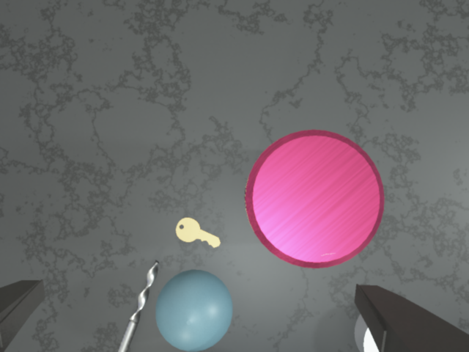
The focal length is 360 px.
Q1. how far do I still have to push forward to be even with the ball at (193, 310)
(in centimetres)
A1. 11 centimeters.

Q2. Which one's closer to my fingers, the can at (314, 199) or the key at (195, 232)?
A2. The can.

Q3. What lateral offset separates the drill bit at (136, 314) from the gripper's fingertips in centimetres?
A3. Left: 7 centimeters.

Q4. In the wrist camera's image, what's the vertical gap between the drill bit at (136, 314) and the gripper's pointing direction in centimetres?
A4. Down: 12 centimeters.

Q5. For the gripper to line up with the ball at (193, 310), what vertical move in the gripper's frame is needed in centimetres?
A5. Down: 8 centimeters.

Q6. If the gripper moves 7.8 centimeters in the direction it points, is it still short of the drill bit at (136, 314), or not?
A6. Yes.

Q7. need to line the fingers up with the ball at (193, 310), which way, left or right?
A7. Left.

